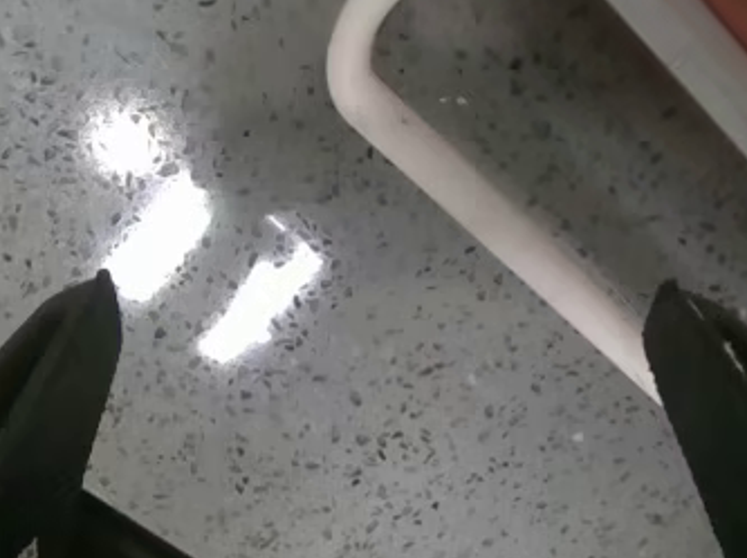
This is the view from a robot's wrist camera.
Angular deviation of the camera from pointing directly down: 22°
